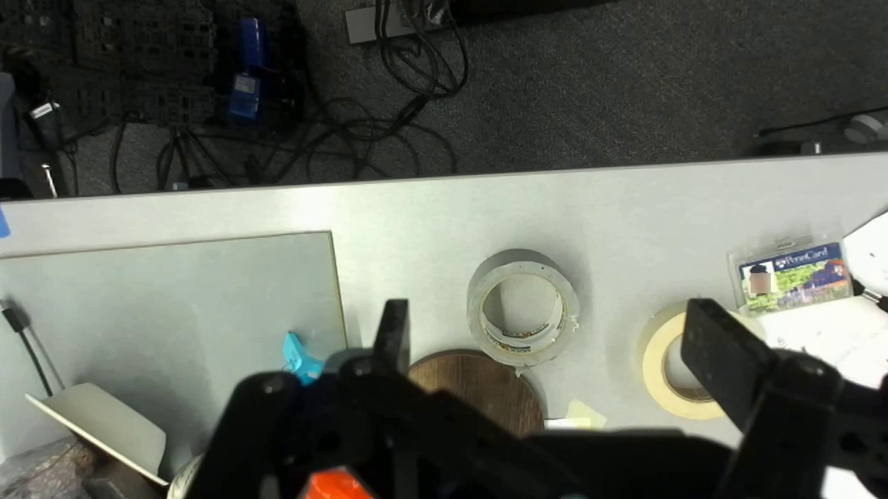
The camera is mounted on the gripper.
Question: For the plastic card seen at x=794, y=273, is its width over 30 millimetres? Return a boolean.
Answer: true

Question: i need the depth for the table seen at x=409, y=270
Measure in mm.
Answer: approx. 522 millimetres

